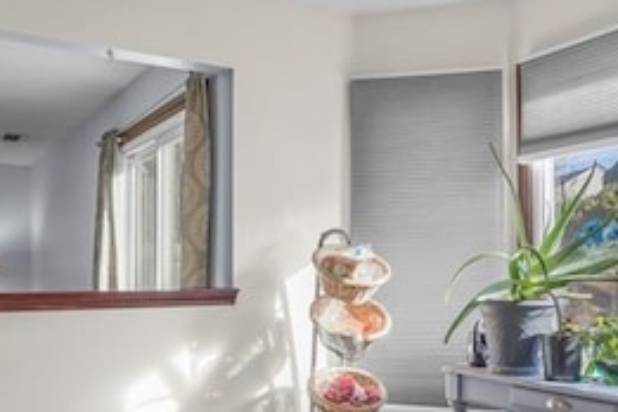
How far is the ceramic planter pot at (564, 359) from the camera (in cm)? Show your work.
Edge pixels: (564, 329), (564, 381)
True size ≈ 19.9 cm
Size in pixels = 381 - 329 = 52 px
Focal length ≈ 680 px
Depth = focal length * true size / size in pixels = 680 * 19.9 / 52 = 260.2 cm
